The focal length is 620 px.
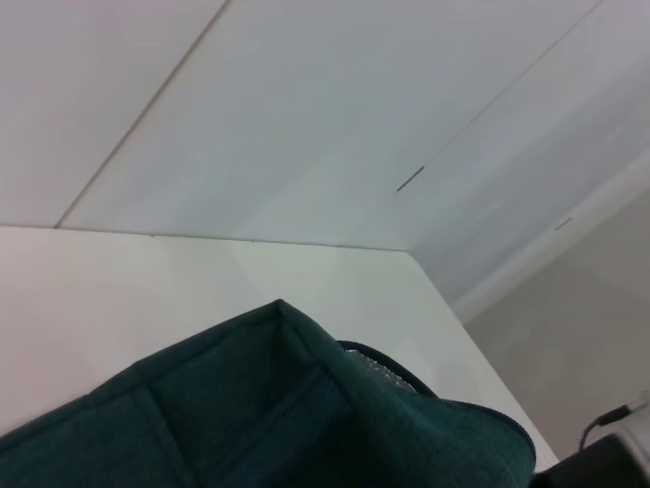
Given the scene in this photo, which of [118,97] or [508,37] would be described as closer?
[118,97]

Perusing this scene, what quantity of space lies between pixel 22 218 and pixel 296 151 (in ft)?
0.708

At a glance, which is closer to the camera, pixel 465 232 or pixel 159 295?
pixel 159 295

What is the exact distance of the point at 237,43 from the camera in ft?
1.246

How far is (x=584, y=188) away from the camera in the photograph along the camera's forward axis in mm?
1159

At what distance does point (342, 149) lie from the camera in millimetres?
562

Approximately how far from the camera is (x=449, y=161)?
715 millimetres

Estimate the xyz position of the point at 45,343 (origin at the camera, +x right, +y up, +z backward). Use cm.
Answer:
(-16.7, -5.9, -38.1)

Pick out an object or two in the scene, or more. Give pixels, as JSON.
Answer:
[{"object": "bag", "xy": [274, 417]}]

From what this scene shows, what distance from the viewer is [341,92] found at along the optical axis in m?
0.483

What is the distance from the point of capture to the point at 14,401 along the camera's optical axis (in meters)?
0.344

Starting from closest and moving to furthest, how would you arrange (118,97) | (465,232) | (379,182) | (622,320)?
1. (118,97)
2. (379,182)
3. (465,232)
4. (622,320)

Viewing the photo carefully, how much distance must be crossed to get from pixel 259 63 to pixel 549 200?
0.836 m

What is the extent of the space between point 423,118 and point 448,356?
1.092ft

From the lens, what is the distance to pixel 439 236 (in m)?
0.942

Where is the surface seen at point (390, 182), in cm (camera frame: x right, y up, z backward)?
(7.9, 7.1, -68.1)

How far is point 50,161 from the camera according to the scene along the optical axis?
382mm
